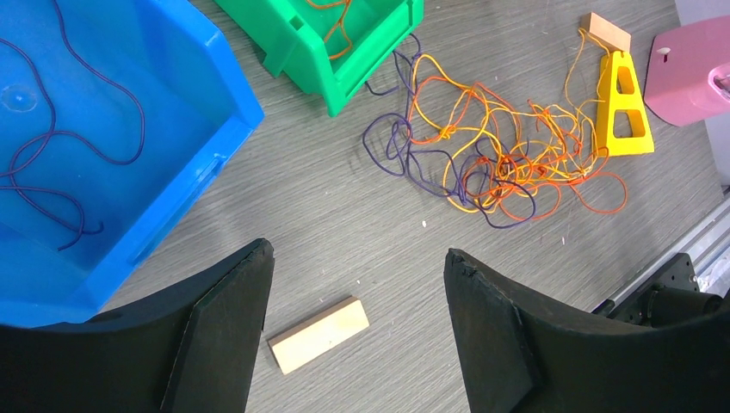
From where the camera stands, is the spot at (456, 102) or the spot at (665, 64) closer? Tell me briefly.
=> The spot at (456, 102), by the look of it.
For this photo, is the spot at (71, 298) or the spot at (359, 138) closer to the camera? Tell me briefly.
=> The spot at (71, 298) is nearer the lens.
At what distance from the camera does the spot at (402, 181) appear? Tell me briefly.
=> Maybe 13.0 inches.
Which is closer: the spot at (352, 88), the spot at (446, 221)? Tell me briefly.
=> That would be the spot at (352, 88).
